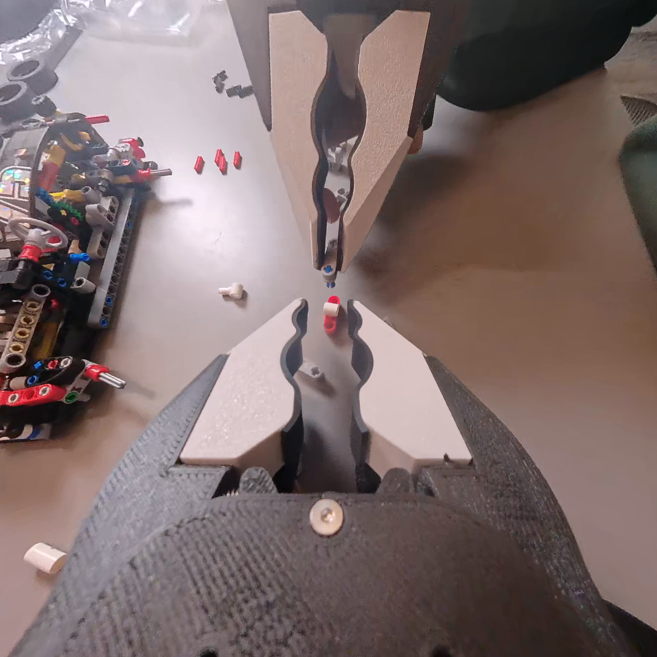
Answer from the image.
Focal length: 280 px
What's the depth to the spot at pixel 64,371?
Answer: 14.5cm
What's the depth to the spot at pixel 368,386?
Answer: 8.3cm
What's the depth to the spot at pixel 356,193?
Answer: 12.3cm
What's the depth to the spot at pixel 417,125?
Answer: 11.3cm
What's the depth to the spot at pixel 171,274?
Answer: 19.6cm
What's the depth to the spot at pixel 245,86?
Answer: 27.5cm
